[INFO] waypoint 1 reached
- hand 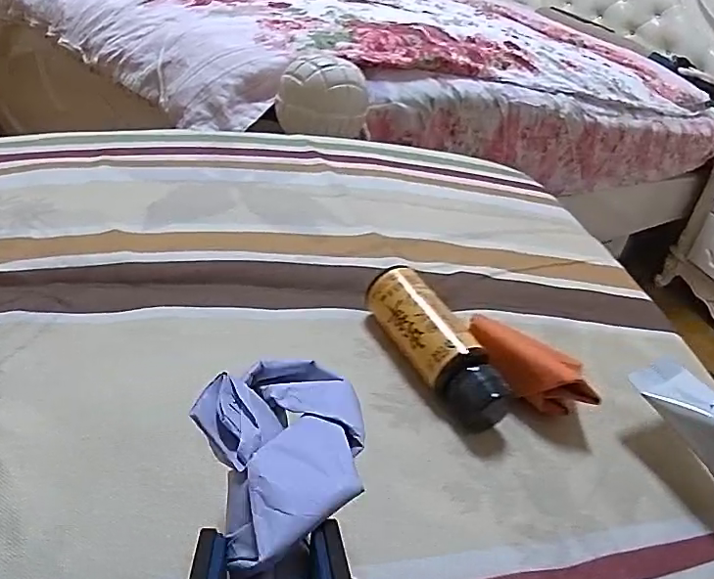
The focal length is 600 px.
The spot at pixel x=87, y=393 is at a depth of 17.7 cm.
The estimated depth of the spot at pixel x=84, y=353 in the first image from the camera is 19.1 cm.
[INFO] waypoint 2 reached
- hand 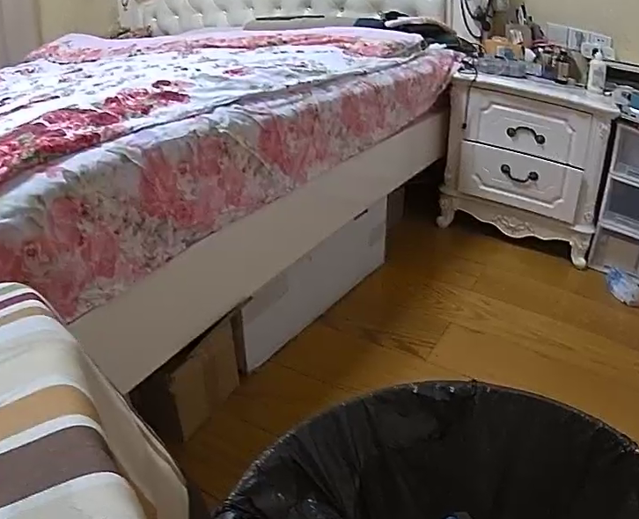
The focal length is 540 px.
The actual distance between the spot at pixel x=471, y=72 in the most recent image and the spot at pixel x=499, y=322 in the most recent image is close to 81.5 cm.
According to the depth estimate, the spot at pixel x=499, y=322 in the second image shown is 138.3 cm from the camera.
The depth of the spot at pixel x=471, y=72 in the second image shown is 163.7 cm.
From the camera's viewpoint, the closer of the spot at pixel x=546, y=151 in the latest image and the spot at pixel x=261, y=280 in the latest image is the spot at pixel x=261, y=280 in the latest image.
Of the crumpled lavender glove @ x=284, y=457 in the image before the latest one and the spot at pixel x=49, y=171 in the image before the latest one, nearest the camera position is the crumpled lavender glove @ x=284, y=457 in the image before the latest one.
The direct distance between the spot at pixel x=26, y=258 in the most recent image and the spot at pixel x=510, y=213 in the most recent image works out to 152.7 cm.
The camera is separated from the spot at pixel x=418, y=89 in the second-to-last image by 71.1 cm.
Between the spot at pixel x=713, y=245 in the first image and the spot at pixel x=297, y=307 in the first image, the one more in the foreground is the spot at pixel x=297, y=307 in the first image.
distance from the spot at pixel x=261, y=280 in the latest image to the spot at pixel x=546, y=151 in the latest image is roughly 106.2 cm
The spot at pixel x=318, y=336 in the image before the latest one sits 22.7 cm from the camera.
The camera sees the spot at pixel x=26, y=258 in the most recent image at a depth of 56.8 cm.
